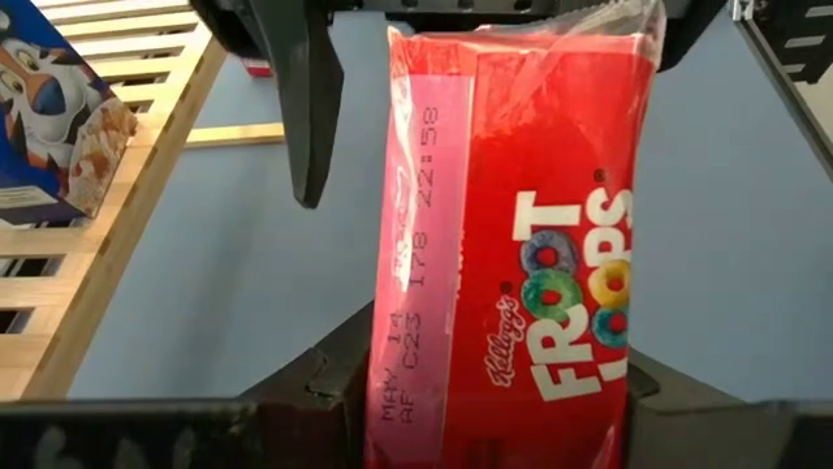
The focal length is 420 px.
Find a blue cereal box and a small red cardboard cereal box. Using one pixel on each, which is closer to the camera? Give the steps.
Blue cereal box: pixel (70, 124), depth ≈ 19.3 cm
Small red cardboard cereal box: pixel (499, 386), depth ≈ 6.1 cm
Depths: 6.1 < 19.3
Closer: small red cardboard cereal box
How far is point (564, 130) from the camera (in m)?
0.061
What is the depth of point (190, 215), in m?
0.420
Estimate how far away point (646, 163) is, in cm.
38.1
